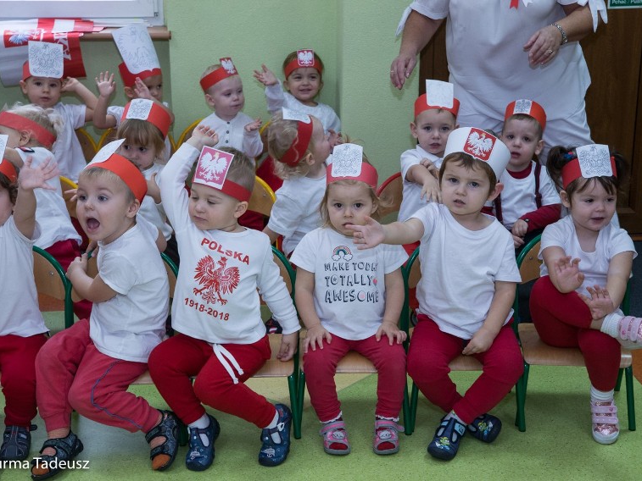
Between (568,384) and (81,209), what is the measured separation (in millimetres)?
2021

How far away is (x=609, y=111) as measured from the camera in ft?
15.4

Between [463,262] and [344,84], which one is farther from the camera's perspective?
[344,84]

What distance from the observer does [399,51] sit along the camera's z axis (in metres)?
3.85

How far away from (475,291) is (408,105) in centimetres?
178

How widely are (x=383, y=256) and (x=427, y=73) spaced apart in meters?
2.09

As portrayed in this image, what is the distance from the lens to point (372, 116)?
4.34m

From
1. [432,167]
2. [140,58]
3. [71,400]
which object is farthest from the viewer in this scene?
[140,58]

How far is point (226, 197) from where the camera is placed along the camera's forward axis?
271 centimetres

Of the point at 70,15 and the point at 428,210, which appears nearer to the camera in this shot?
the point at 428,210

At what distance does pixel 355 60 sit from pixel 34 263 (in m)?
2.11

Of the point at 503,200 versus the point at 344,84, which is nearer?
the point at 503,200

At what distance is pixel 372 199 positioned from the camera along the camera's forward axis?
2.85 meters

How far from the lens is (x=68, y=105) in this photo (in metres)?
4.37

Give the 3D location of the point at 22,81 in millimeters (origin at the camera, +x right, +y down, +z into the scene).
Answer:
(-1586, -845, 4246)

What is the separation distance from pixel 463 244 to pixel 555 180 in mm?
750

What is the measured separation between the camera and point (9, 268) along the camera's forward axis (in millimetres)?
2798

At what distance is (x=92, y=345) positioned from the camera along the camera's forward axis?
2.76 meters

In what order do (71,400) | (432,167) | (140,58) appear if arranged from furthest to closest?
1. (140,58)
2. (432,167)
3. (71,400)

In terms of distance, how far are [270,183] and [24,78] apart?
1426mm

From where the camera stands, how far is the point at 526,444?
2.83 meters

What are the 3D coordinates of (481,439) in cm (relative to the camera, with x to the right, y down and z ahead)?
(57, 71, 284)

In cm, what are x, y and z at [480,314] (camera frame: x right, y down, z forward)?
(56, 26, 282)
